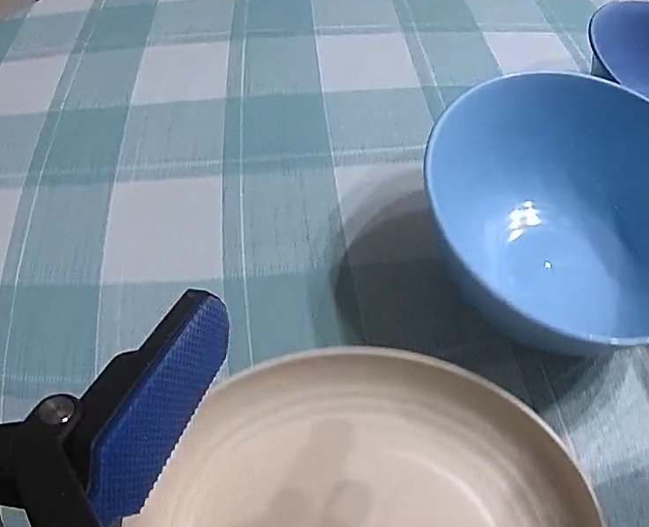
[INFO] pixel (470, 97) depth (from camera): 300 millimetres
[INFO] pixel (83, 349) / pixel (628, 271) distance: 365 millimetres
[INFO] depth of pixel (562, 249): 347 millimetres
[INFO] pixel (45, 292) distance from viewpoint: 344 millimetres
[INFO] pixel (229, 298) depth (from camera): 348 millimetres
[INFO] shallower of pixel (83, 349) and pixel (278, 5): pixel (83, 349)
